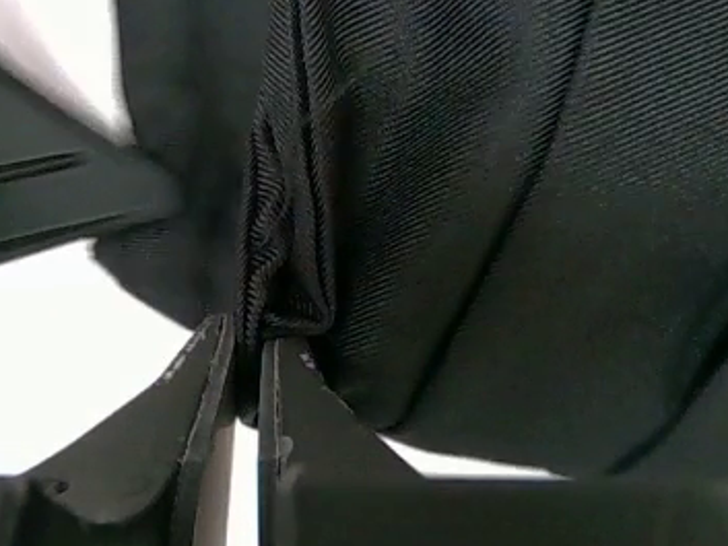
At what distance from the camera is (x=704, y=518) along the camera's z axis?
0.035m

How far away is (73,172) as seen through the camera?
0.205 metres

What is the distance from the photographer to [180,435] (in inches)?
3.53

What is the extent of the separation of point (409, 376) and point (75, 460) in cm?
7.7

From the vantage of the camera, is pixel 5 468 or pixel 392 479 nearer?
pixel 392 479

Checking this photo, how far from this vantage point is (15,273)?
29.1cm

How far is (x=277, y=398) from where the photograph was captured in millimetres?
104

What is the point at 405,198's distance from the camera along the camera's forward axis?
135mm

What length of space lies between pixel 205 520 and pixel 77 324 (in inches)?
8.54

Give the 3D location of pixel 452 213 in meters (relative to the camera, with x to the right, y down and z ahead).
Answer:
(0.014, -0.010, 0.136)

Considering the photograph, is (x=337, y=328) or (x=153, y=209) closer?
(x=337, y=328)

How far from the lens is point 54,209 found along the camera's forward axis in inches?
8.16

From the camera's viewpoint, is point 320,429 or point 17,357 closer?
point 320,429

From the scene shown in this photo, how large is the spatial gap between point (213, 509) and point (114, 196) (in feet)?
0.396

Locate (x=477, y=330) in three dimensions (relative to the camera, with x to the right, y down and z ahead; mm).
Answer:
(20, 10, 148)

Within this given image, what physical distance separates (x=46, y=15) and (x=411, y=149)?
18.2 centimetres

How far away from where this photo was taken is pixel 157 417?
0.311 feet

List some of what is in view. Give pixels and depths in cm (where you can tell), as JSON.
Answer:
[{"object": "garment", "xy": [244, 347], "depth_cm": 14.1}, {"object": "cloth", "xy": [553, 120]}]
